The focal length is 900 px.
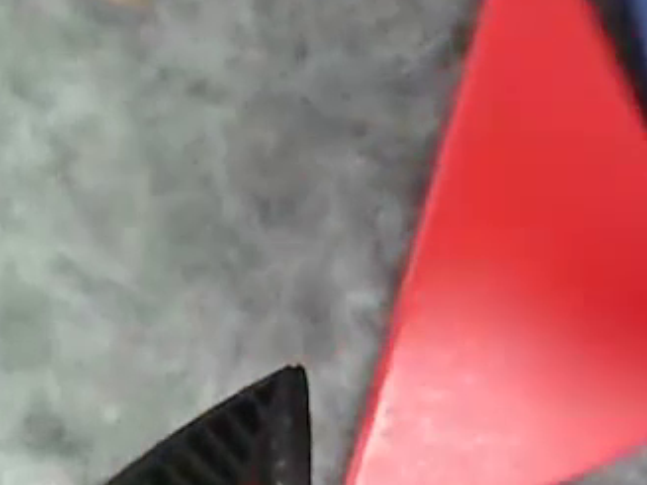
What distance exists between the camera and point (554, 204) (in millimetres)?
103

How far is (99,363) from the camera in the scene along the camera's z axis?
0.436ft

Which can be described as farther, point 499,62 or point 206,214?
point 206,214

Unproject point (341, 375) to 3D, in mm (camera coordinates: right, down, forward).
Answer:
(3, 19, 127)

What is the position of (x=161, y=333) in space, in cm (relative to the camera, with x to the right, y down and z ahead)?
(-2.3, 1.3, 12.9)

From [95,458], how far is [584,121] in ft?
0.29

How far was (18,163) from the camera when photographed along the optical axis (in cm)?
12.5

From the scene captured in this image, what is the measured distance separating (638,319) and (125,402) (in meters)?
0.07

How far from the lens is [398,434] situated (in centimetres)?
11.6

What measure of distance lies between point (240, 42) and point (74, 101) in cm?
2.4

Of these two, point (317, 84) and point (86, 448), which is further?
point (86, 448)

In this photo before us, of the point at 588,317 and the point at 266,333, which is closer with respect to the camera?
the point at 588,317

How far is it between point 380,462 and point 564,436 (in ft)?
0.08

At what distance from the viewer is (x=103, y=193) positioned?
0.12m

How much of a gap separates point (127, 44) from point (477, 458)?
0.227ft

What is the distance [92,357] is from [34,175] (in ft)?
0.09

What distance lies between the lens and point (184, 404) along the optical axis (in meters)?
0.13

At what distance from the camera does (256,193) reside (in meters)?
0.12

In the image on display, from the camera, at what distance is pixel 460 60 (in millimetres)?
108

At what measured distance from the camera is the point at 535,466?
4.44 inches

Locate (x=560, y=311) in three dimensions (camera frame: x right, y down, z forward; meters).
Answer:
(0.028, 0.008, 0.106)
